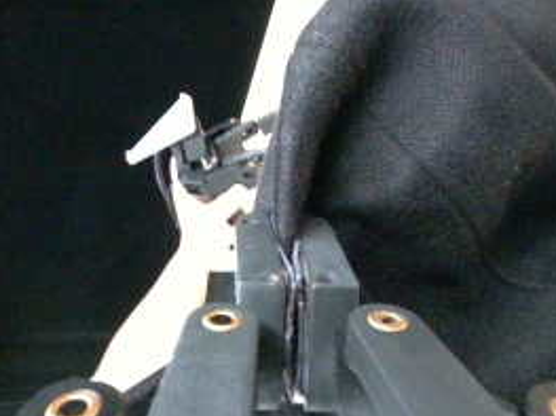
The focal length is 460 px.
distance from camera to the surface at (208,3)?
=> About 120.1 centimetres.
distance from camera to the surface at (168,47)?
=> About 118.7 centimetres.
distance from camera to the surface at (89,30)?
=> About 107.7 centimetres.
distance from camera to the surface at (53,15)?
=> About 102.6 centimetres.
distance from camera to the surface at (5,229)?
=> About 113.5 centimetres.
